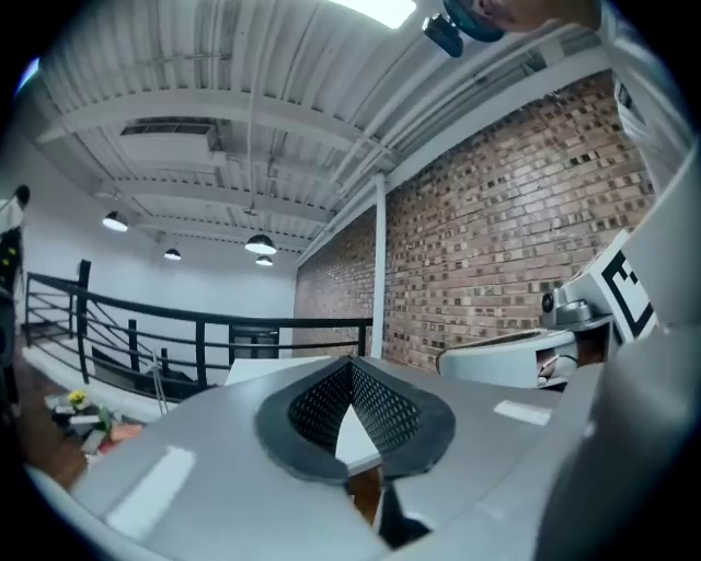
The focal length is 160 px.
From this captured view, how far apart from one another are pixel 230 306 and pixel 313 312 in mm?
3518

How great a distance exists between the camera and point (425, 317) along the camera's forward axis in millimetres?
1186

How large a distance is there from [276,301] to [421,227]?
587.1 cm

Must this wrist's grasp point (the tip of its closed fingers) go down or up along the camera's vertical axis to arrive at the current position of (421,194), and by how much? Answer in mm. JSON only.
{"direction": "up", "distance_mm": 800}

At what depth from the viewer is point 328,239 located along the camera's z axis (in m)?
3.474

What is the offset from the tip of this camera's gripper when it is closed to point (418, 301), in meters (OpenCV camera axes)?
(0.538, 0.143, 1.154)

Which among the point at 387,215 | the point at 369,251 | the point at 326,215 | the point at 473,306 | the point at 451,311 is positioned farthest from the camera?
the point at 326,215

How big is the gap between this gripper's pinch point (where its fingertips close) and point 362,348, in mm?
1586

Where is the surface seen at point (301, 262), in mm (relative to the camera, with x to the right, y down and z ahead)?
(-1777, -547, 5840)

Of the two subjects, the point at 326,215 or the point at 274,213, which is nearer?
the point at 274,213

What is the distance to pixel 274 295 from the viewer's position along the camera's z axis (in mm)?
5878

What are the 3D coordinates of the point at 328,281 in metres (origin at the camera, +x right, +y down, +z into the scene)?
(-0.442, 0.069, 3.177)

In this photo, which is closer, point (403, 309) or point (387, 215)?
point (403, 309)

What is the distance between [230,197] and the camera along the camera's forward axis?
242.4 cm

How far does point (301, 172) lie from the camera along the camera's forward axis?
193.6 cm

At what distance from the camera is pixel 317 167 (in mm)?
2053

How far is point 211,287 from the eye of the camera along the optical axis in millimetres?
4681

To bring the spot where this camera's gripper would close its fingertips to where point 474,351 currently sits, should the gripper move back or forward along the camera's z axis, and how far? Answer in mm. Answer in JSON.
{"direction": "back", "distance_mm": 26}

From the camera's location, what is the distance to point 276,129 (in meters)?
1.440

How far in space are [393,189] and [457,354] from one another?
1.943 metres

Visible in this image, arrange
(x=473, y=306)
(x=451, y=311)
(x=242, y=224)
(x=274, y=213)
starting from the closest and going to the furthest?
(x=473, y=306) → (x=451, y=311) → (x=274, y=213) → (x=242, y=224)

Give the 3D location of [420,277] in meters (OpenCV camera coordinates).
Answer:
(0.561, 0.002, 1.284)

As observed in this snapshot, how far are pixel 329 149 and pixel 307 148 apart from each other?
0.283 metres

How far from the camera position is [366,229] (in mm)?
2116

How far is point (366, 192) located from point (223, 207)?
3327mm

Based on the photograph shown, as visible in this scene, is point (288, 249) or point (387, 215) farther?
point (288, 249)

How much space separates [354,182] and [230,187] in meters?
2.353
